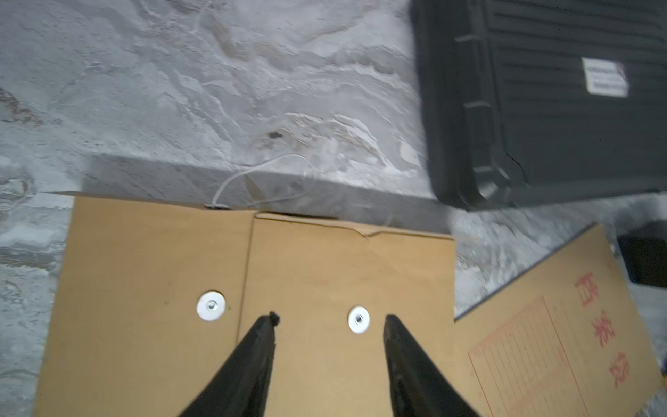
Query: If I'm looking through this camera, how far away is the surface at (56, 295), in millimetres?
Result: 189 mm.
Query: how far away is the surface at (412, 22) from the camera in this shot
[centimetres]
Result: 31.0 cm.
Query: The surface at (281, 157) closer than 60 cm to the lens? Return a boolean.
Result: True
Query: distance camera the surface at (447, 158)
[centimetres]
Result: 26.0 cm.
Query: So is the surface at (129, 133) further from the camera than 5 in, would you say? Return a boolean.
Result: True
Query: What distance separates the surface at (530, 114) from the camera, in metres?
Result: 0.238 m.
